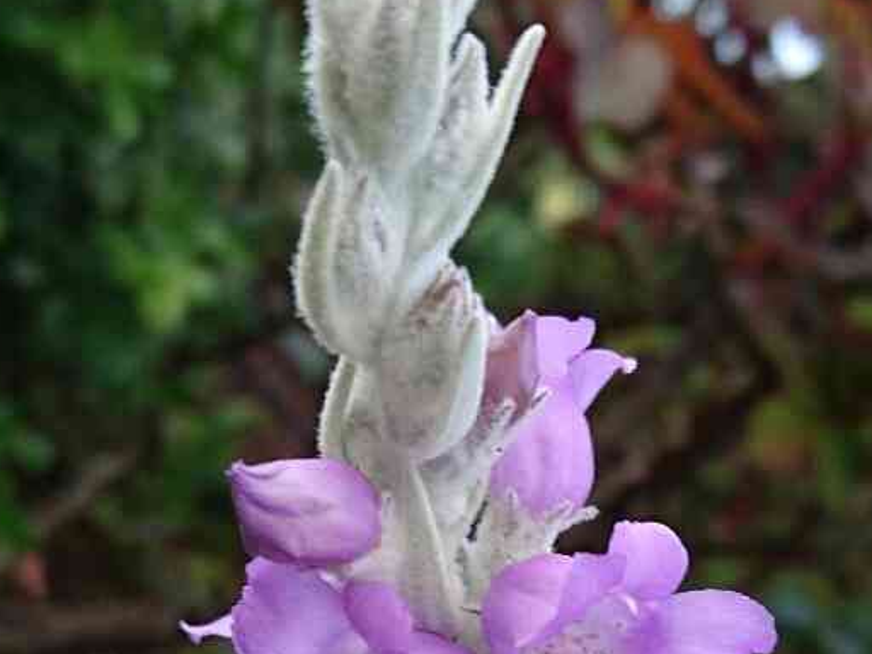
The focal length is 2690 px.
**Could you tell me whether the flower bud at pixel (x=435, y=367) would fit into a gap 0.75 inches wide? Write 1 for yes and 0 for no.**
1

